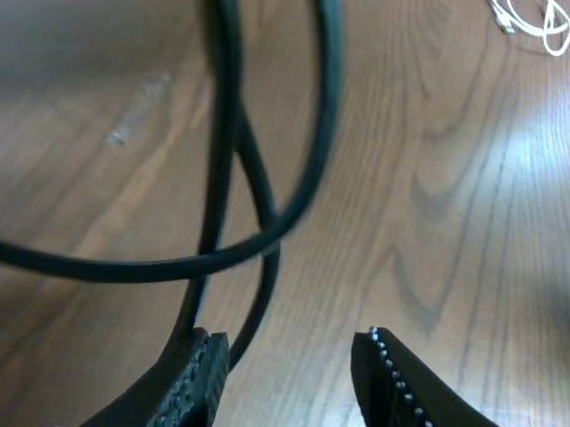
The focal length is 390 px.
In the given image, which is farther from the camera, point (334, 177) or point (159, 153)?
point (334, 177)

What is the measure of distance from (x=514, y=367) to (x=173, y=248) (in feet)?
0.826

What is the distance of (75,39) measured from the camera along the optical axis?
0.320 meters

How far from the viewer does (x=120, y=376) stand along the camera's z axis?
0.216 meters

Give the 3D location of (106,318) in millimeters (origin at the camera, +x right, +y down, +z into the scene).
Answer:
(-105, 62, 228)

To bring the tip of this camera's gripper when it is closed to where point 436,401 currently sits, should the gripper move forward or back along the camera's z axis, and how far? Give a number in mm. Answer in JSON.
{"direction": "back", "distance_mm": 34}

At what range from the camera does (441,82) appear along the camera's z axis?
1.300 feet

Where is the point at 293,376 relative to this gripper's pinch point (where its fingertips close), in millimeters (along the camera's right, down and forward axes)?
(5, 66, 140)

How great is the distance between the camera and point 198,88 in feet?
1.061

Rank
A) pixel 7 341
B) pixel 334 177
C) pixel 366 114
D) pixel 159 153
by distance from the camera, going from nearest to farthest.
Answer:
pixel 7 341 < pixel 159 153 < pixel 334 177 < pixel 366 114

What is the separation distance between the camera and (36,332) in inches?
8.54

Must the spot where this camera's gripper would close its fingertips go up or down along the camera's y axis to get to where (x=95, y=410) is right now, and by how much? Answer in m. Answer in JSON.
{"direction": "down", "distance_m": 0.072}

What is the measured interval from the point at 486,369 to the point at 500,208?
0.469 ft

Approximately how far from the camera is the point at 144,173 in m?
0.277

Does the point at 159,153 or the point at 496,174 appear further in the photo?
the point at 496,174

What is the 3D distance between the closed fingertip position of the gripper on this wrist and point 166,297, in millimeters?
165

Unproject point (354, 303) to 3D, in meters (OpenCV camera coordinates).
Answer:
(0.048, 0.062, 0.266)

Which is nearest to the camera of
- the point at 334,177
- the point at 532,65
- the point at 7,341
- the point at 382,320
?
the point at 7,341

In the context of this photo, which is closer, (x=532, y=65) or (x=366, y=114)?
(x=366, y=114)

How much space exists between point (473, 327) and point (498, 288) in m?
0.043

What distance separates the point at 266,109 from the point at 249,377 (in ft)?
0.692

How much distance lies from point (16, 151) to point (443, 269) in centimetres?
31.8

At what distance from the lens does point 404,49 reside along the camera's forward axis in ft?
1.343

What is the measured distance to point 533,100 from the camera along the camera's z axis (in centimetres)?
41.7

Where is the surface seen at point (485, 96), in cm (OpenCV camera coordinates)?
(21.1, -12.3, 40.1)

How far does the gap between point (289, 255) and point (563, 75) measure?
425mm

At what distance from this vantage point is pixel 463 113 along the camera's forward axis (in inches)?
15.03
